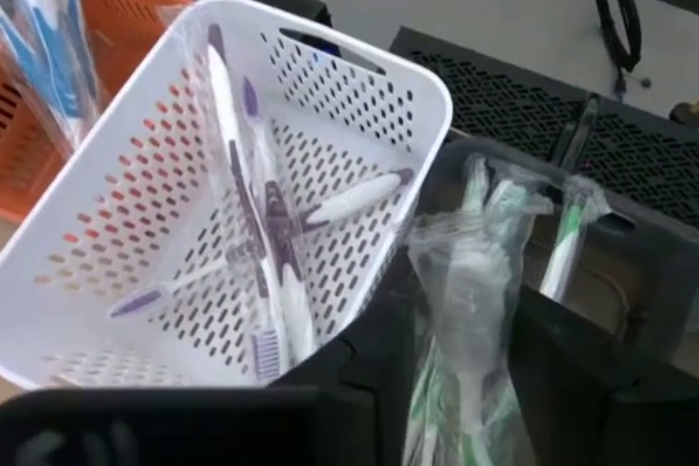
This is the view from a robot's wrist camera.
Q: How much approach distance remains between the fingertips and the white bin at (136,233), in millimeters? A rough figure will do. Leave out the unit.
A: 130
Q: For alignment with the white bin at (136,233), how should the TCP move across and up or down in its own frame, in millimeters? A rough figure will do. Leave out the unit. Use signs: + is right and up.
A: [-164, -36]
